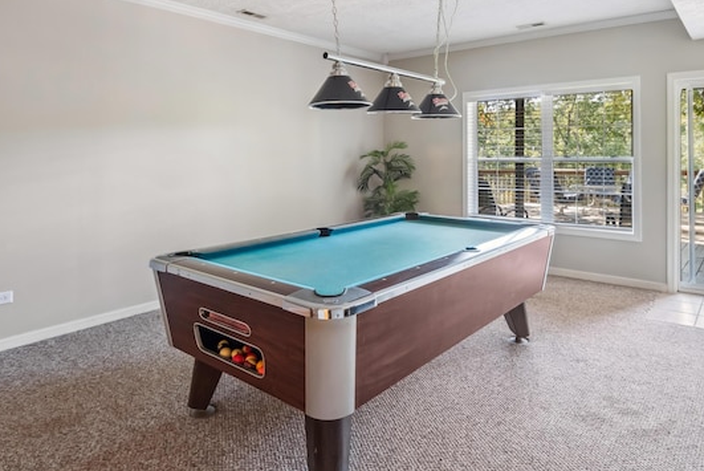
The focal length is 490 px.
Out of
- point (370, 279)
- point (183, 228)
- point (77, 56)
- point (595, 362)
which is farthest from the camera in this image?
point (183, 228)

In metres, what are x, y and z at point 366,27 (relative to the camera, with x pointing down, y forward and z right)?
(-2.12, 4.95, 0.15)

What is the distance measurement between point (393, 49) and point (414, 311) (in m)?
4.73

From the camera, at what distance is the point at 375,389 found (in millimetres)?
1934

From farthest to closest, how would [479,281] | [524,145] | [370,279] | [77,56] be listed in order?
[524,145], [77,56], [479,281], [370,279]

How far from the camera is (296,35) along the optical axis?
522 centimetres

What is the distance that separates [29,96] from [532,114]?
471 centimetres

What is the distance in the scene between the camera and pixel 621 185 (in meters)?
4.91

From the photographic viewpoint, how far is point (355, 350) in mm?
1786

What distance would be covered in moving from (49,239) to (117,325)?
833 mm

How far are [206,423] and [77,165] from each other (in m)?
2.41

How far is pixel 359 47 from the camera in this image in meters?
5.84

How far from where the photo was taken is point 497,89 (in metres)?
5.50

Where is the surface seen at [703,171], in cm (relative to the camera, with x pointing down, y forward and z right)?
(-85, 634, 469)

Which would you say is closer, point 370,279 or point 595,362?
point 370,279

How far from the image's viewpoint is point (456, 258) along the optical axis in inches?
93.9

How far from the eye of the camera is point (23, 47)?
348 cm

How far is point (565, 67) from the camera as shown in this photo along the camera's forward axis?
5.02 m

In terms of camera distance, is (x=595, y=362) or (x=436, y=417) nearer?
(x=436, y=417)

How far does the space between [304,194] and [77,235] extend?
2.35 metres

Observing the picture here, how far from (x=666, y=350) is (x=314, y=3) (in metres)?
3.82

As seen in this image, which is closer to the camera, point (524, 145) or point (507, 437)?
point (507, 437)

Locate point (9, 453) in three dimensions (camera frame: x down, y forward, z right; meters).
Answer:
(0.99, 2.25, -1.55)
